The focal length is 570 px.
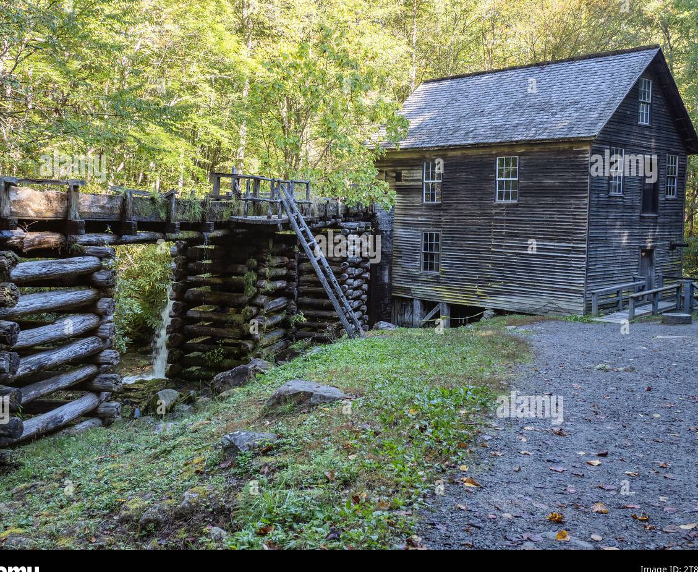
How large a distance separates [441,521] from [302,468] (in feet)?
5.14

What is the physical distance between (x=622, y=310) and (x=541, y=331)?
250 inches

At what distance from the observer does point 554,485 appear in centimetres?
592

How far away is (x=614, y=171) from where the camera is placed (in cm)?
2083

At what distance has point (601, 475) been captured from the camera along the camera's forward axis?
6212mm

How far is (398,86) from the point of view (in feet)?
129

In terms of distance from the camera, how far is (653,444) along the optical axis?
7.21 metres

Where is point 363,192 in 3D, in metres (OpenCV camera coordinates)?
(0.51, -3.27, 19.81)

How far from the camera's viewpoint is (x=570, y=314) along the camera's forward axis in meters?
20.1

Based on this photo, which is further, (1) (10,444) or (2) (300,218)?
(2) (300,218)

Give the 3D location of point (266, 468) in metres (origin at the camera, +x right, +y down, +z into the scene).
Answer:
(-0.89, 1.95, 6.16)

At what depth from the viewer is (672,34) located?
35969mm

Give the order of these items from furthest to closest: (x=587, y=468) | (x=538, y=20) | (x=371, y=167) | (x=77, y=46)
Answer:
(x=538, y=20), (x=371, y=167), (x=77, y=46), (x=587, y=468)

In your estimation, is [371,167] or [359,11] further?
[359,11]

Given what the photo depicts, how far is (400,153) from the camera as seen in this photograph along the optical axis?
24.3 metres

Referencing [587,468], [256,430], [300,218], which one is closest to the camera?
[587,468]

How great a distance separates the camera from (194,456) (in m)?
7.07

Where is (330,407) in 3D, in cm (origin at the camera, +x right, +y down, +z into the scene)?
(-26, 170, 805)

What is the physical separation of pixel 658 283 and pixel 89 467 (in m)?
23.7

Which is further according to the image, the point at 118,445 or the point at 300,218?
the point at 300,218

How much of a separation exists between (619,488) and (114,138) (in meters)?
12.3

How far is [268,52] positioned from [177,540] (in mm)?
23314

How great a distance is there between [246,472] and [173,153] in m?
15.3
